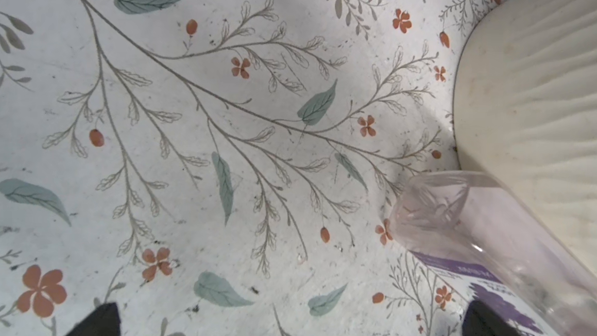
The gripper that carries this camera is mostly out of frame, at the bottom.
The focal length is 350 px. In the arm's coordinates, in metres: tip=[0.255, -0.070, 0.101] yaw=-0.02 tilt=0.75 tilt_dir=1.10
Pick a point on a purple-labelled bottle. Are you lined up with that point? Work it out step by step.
Purple-labelled bottle: at (506, 260)
Where the gripper would land if lowered straight down: (217, 267)
Error right in the picture ≈ 0.122 m
Error up in the picture ≈ 0.005 m
Picture right, in the arm's axes = (cos(yaw), sin(yaw)) = (cos(-0.02), sin(-0.02)) = (1.000, -0.020)
Picture up, in the arm's axes = (-sin(yaw), cos(yaw)) = (0.020, 1.000)
Move = error right * picture right + error up * picture up = 0.122 * (1.000, -0.020) + 0.005 * (0.020, 1.000) = (0.122, 0.003) m
New position = tip + move = (0.255, -0.070) + (0.122, 0.003) = (0.377, -0.067) m
Length of the move = sqrt(0.122^2 + 0.003^2) = 0.122 m
Lined up (within 0.02 m)? 0.122 >= 0.02, so no
